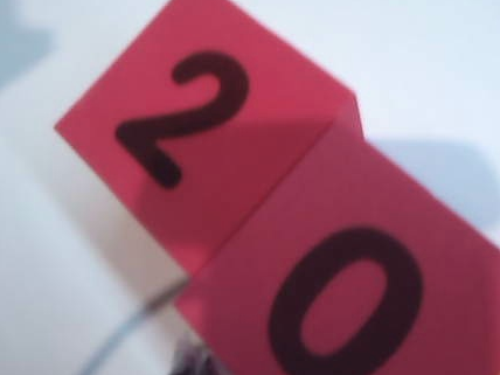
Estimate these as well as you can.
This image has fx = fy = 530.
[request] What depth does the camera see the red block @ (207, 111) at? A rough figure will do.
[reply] Approximately 0.11 metres
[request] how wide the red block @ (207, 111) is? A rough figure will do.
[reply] Approximately 0.05 metres
